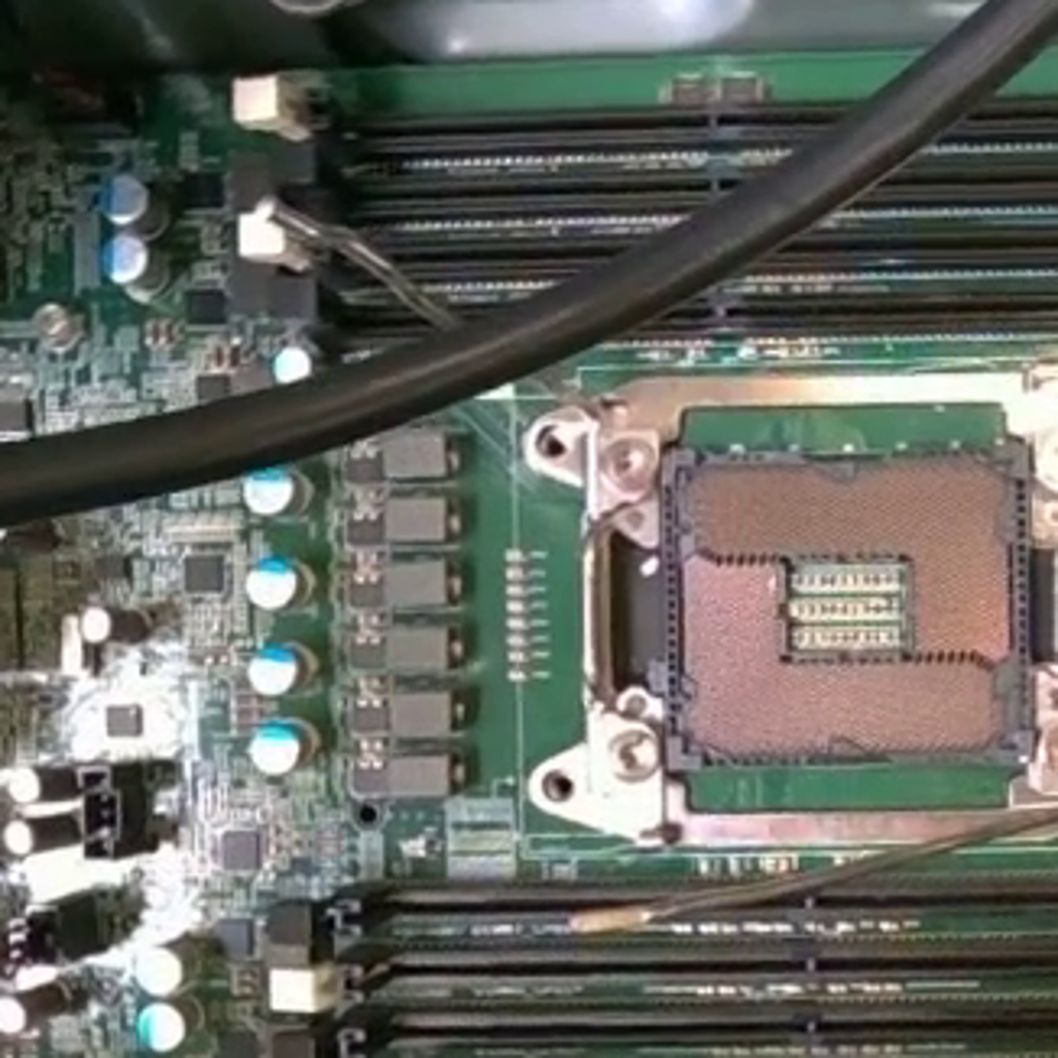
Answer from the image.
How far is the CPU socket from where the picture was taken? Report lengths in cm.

21.0

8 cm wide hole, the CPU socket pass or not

Yes.

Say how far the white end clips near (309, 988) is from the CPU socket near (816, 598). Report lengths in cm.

10.0

